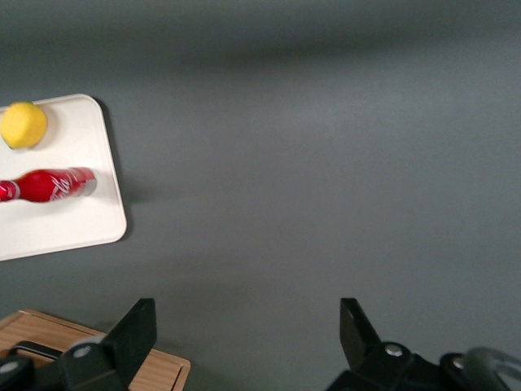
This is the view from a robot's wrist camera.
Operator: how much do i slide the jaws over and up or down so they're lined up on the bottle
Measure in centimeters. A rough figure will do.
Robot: left 29 and up 3
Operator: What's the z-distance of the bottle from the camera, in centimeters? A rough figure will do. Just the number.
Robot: 43
